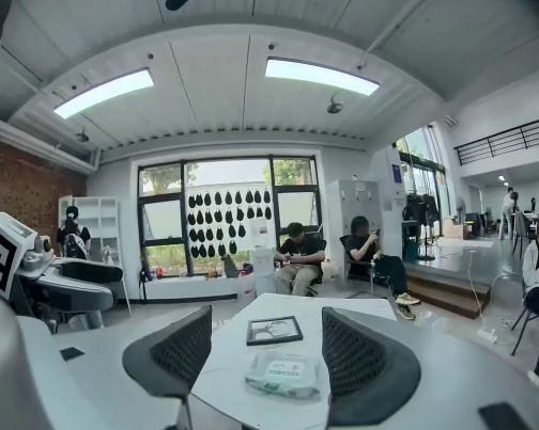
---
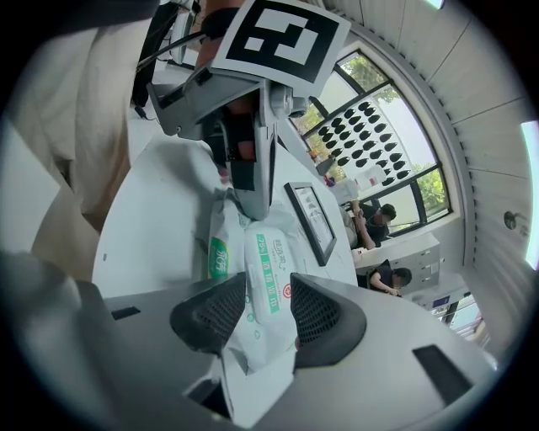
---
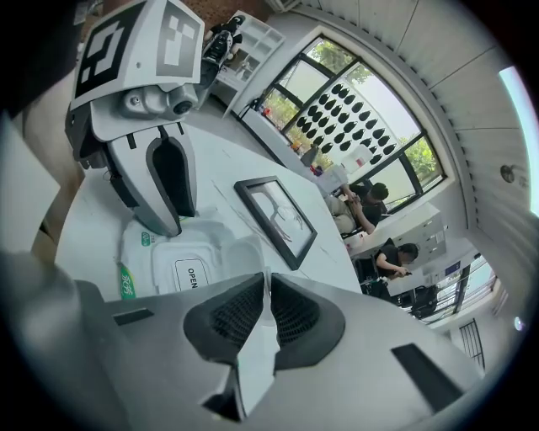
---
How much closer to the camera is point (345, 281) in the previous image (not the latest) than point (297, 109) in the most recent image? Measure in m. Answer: 1.71 metres
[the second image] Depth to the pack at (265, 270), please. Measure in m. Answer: 0.12 metres
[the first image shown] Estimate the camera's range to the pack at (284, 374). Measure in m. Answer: 0.29 metres
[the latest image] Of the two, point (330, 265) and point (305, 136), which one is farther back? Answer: point (305, 136)
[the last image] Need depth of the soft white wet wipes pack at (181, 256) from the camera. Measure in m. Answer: 0.11 metres
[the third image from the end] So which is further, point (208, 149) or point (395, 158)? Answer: point (395, 158)
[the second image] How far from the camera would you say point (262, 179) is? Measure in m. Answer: 0.11 metres
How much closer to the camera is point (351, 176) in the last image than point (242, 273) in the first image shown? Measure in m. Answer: 0.48 metres
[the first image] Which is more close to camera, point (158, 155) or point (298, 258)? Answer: point (298, 258)
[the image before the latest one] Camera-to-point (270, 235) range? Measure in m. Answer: 0.15 metres
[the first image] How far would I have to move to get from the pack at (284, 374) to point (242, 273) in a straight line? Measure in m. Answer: 2.44 metres
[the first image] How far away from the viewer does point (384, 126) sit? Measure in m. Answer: 2.60 metres
